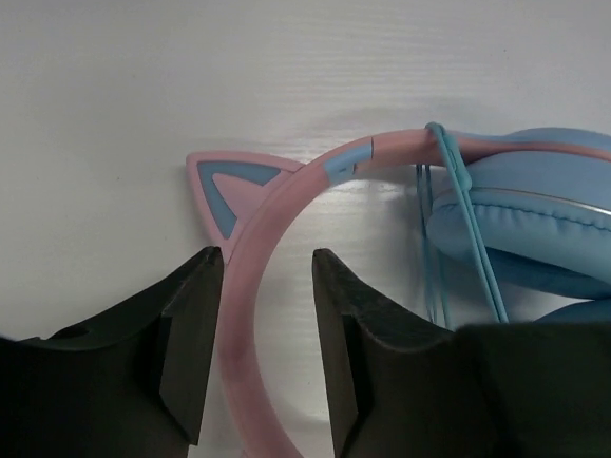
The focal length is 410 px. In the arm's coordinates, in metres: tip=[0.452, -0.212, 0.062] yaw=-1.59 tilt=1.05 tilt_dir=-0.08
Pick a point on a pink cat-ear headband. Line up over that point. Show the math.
Pink cat-ear headband: pixel (249, 194)
Going straight down, the gripper lands at: (262, 257)
Error right in the picture: about -0.005 m
Error up in the picture: about 0.026 m
Picture right, in the arm's axes = (cos(yaw), sin(yaw)) = (cos(-1.59), sin(-1.59)) = (-0.019, -1.000)
Picture up, in the arm's axes = (-sin(yaw), cos(yaw)) = (1.000, -0.019)
Move = error right * picture right + error up * picture up = -0.005 * (-0.019, -1.000) + 0.026 * (1.000, -0.019) = (0.026, 0.005) m
Target = tip + move = (0.452, -0.212) + (0.026, 0.005) = (0.478, -0.207) m
Distance to move = sqrt(0.026^2 + 0.005^2) = 0.026 m
Lined up before the move (within 0.02 m)? 0.026 >= 0.02, so no
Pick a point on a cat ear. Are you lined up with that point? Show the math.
Cat ear: pixel (232, 183)
Going straight down, the gripper lands at: (262, 257)
Error right in the picture: about -0.012 m
Error up in the picture: about 0.031 m
Picture right, in the arm's axes = (cos(yaw), sin(yaw)) = (cos(-1.59), sin(-1.59)) = (-0.019, -1.000)
Picture up, in the arm's axes = (-sin(yaw), cos(yaw)) = (1.000, -0.019)
Move = error right * picture right + error up * picture up = -0.012 * (-0.019, -1.000) + 0.031 * (1.000, -0.019) = (0.031, 0.011) m
Target = tip + move = (0.452, -0.212) + (0.031, 0.011) = (0.483, -0.201) m
Distance to move = sqrt(0.031^2 + 0.011^2) = 0.033 m
Lined up (within 0.02 m)? 0.033 >= 0.02, so no
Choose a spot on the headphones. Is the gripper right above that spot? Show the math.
Headphones: pixel (523, 202)
Going straight down, the gripper lands at: (262, 257)
Error right in the picture: about 0.085 m
Error up in the picture: about 0.017 m
Picture right, in the arm's axes = (cos(yaw), sin(yaw)) = (cos(-1.59), sin(-1.59)) = (-0.019, -1.000)
Picture up, in the arm's axes = (-sin(yaw), cos(yaw)) = (1.000, -0.019)
Move = error right * picture right + error up * picture up = 0.085 * (-0.019, -1.000) + 0.017 * (1.000, -0.019) = (0.015, -0.085) m
Target = tip + move = (0.452, -0.212) + (0.015, -0.085) = (0.467, -0.297) m
Distance to move = sqrt(0.015^2 + (-0.085)^2) = 0.086 m
Lined up (within 0.02 m)? 0.086 >= 0.02, so no
